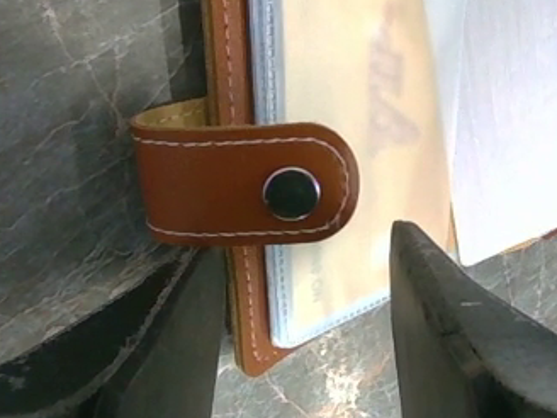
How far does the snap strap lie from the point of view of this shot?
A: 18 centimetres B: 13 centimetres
B
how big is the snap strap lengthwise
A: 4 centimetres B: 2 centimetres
A
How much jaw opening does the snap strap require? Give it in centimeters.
2 centimetres
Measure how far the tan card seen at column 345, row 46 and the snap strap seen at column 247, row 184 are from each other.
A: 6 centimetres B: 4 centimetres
B
